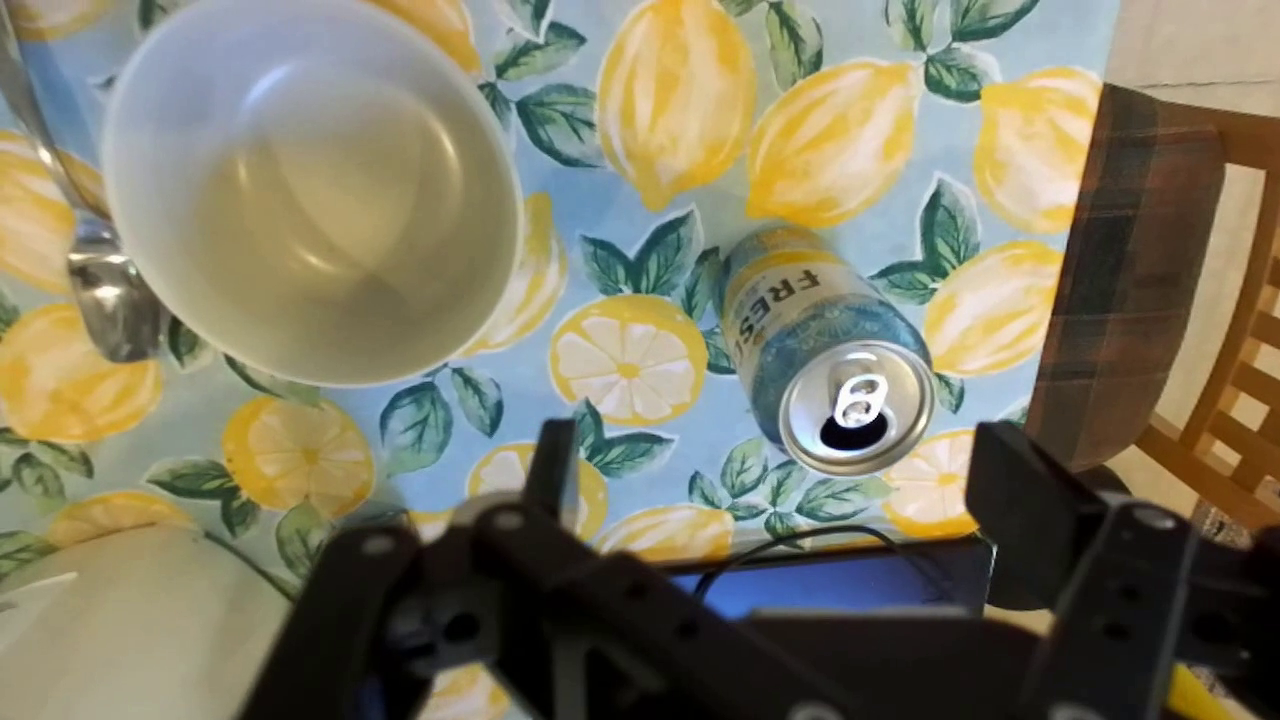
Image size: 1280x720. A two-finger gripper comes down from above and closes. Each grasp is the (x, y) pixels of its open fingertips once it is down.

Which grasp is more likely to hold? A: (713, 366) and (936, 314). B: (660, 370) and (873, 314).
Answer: A

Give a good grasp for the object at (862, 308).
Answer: [[729, 428], [930, 303]]

